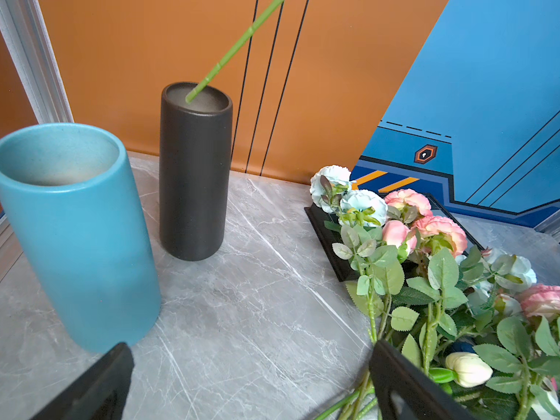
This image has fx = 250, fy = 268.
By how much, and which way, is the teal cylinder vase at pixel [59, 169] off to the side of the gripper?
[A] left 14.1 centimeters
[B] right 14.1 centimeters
[A] left 14.1 centimeters

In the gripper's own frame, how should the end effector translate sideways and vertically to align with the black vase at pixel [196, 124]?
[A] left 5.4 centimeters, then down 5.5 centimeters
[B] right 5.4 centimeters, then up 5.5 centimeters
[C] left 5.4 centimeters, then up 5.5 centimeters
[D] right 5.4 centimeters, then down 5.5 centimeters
[C] left 5.4 centimeters, then up 5.5 centimeters

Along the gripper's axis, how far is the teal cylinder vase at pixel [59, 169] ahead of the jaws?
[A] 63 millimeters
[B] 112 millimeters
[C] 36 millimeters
[B] 112 millimeters

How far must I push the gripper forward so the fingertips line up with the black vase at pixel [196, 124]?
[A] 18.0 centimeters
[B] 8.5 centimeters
[A] 18.0 centimeters

